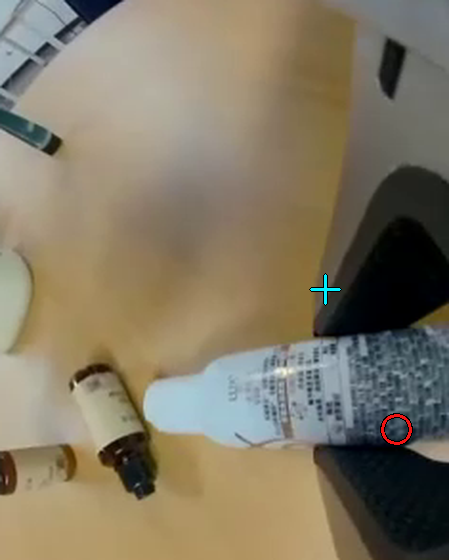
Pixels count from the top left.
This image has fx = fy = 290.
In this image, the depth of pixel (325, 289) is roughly 100 millimeters.
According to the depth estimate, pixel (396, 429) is 81 millimeters from the camera.
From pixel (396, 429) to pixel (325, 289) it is 51 millimeters.
